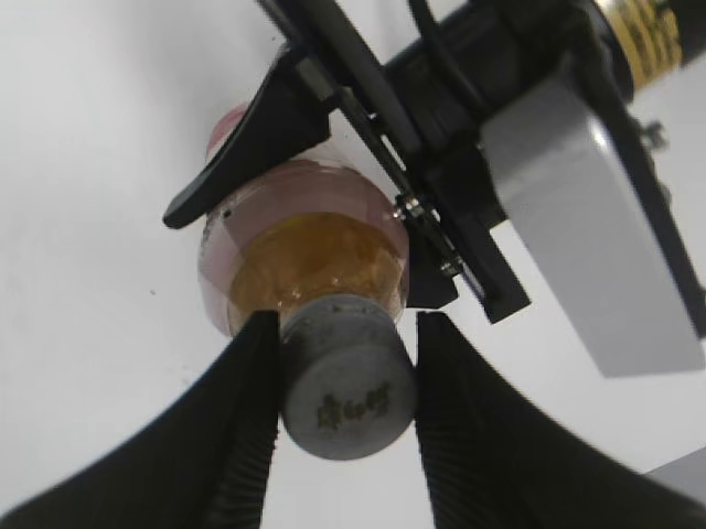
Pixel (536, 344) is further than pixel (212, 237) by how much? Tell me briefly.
Estimated 280mm.
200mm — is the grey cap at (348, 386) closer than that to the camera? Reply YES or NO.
YES
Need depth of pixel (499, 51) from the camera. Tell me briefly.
I'd estimate 145mm.
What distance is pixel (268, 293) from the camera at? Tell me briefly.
Maybe 132mm.
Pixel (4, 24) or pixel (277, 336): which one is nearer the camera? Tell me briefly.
Pixel (277, 336) is closer.
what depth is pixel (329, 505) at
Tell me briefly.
Depth: 440mm.
